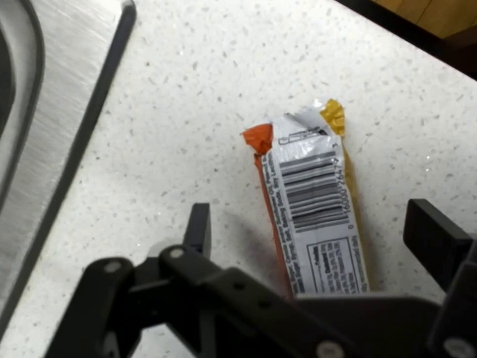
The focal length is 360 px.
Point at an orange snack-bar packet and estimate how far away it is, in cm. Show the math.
Location: (301, 158)
Edge pixels: (268, 208), (355, 193)
Size in pixels = √((355 - 268)² + (208 - 193)²) = 88 px
Actual size ≈ 3.8 cm
Depth = focal length · actual size / size in pixels = 360 · 3.8 / 88 = 15.5 cm
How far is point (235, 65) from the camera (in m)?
0.174
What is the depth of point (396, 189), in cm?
17.3
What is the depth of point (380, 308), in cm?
9.0
